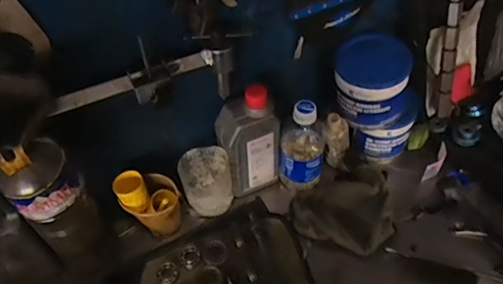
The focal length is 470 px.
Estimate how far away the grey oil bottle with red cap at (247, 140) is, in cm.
68.1
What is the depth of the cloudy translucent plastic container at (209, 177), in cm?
68.9
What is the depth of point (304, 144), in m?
0.655
